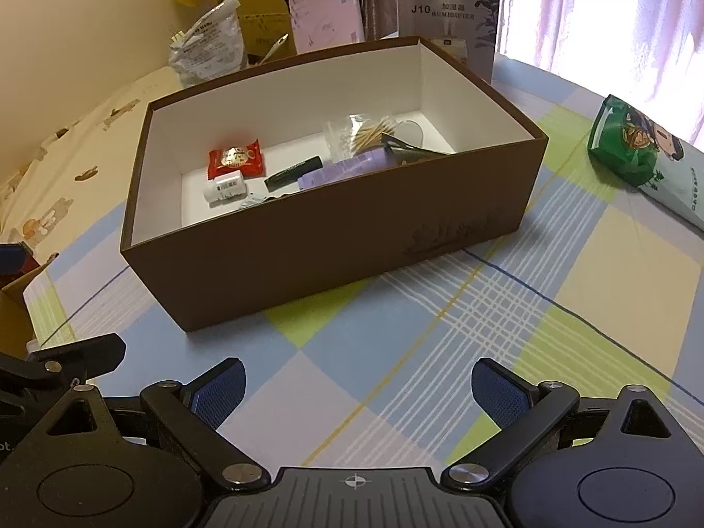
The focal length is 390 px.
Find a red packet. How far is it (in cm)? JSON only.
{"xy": [234, 160], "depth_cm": 43.5}
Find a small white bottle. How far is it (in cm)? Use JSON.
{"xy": [223, 185], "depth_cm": 41.0}
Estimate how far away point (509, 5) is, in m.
1.158
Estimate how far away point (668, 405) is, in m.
0.244
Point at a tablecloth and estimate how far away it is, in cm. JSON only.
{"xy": [510, 325], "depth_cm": 31.2}
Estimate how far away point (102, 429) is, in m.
0.062
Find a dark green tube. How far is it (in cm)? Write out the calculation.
Position in the image: (294, 173)
Edges: (266, 186), (321, 161)
Size in the image = √((321 - 266)² + (186 - 161)²) = 60 px
Physical size ≈ 7.0 cm
Depth = focal length × physical size / size in the image = 390 × 7.0 / 60 = 45.5 cm
